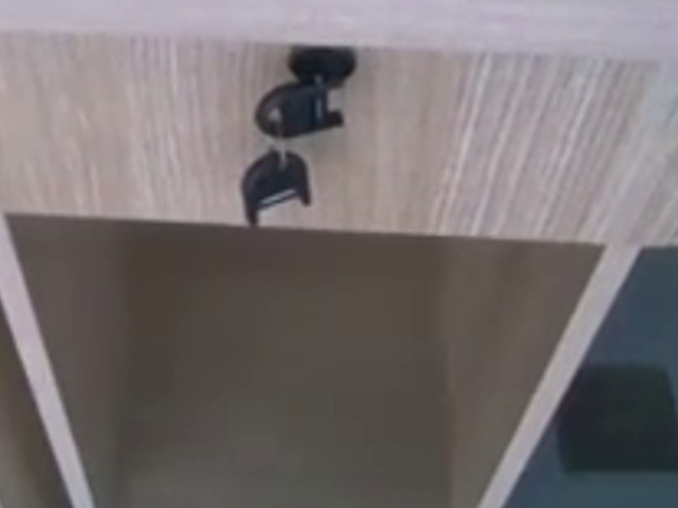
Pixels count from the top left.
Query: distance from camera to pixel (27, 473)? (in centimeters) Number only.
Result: 71.4
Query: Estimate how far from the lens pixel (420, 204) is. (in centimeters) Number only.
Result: 42.2
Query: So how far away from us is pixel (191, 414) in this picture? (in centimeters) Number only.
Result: 84.7
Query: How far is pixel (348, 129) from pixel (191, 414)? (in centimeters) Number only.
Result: 50.9
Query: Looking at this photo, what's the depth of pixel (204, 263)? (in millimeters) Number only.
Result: 928
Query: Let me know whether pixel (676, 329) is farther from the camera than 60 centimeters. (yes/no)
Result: yes
